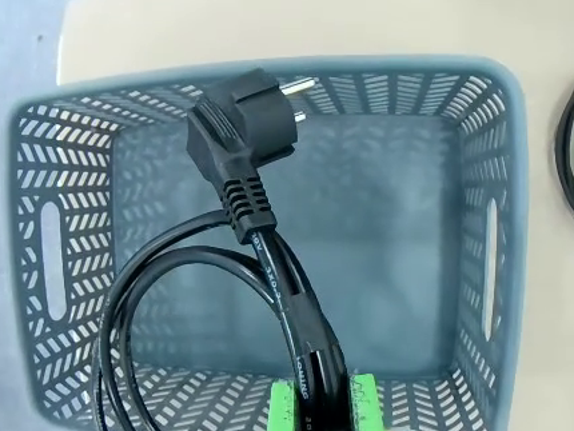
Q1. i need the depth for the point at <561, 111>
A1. roughly 0.318 m

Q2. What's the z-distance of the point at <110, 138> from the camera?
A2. roughly 0.382 m

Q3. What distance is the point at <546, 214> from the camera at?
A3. roughly 0.326 m

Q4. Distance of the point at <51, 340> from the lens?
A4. roughly 0.309 m

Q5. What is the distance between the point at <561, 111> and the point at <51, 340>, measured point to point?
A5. roughly 0.411 m

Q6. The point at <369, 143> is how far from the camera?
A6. roughly 0.348 m

